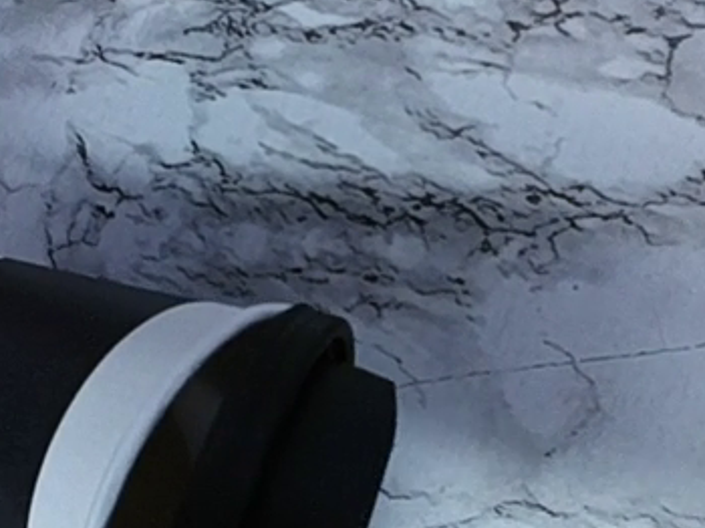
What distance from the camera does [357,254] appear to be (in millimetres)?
175

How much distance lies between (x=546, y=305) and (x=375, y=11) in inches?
3.48

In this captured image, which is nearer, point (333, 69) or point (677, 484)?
point (677, 484)

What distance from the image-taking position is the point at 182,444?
9.3cm

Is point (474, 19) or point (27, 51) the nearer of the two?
point (474, 19)

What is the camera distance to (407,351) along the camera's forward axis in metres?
0.17

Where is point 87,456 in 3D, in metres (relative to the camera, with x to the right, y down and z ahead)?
(-0.039, 0.029, 0.096)

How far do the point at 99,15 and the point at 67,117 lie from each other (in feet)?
0.11

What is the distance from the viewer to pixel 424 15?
0.571 ft

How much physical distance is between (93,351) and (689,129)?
144 millimetres

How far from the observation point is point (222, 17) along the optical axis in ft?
0.61

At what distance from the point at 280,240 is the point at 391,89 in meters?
0.05

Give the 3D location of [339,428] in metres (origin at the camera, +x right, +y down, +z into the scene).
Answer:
(-0.002, 0.024, 0.101)

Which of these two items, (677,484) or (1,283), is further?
(677,484)

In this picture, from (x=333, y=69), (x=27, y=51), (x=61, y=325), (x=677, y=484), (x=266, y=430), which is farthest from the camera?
(x=27, y=51)

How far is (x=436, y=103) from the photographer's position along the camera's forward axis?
17.2 centimetres

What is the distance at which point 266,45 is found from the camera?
183 mm

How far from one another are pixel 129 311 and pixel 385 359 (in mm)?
74

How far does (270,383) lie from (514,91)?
0.11m

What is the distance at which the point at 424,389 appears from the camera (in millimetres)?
170

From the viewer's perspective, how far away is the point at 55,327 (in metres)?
0.12

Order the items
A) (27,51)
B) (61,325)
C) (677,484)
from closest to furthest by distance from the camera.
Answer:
(61,325)
(677,484)
(27,51)

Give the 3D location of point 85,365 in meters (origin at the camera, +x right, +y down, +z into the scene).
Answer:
(-0.043, 0.017, 0.107)
